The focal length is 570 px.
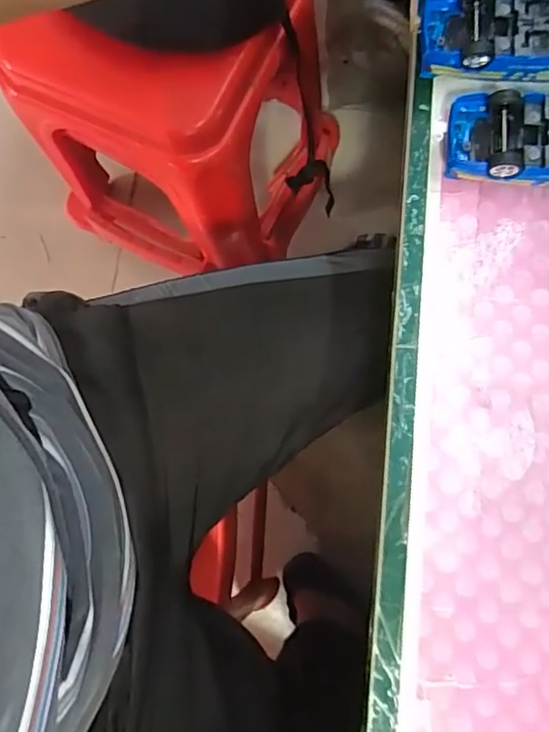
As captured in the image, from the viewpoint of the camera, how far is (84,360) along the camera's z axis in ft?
1.450

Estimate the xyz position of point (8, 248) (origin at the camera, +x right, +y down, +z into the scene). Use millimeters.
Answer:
(-540, -244, 1152)

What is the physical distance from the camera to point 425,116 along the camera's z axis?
371 millimetres

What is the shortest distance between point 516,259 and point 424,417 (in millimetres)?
119

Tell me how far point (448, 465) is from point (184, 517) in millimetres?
231

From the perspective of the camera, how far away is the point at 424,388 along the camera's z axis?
0.347m

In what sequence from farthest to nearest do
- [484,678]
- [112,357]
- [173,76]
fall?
[173,76] → [112,357] → [484,678]

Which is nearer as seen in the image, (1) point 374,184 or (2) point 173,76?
(2) point 173,76

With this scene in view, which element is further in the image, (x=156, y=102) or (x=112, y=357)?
(x=156, y=102)

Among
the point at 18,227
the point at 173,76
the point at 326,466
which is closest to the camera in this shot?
the point at 173,76

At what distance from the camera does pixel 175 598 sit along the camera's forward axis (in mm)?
480

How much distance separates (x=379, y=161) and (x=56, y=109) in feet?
2.249

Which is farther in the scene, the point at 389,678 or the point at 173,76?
the point at 173,76

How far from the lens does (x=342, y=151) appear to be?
115.1 cm

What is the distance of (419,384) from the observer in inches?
13.68

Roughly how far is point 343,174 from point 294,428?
0.784 m

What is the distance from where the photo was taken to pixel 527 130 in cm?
34.0

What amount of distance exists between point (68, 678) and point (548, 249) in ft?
1.279

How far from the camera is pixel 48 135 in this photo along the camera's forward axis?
2.282 feet

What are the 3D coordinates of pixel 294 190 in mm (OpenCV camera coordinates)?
(35, -303, 946)

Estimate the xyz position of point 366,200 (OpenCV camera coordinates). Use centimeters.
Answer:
(18.7, -33.6, 111.7)

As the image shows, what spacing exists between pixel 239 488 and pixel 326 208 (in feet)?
2.434

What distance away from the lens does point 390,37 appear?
106.4 centimetres
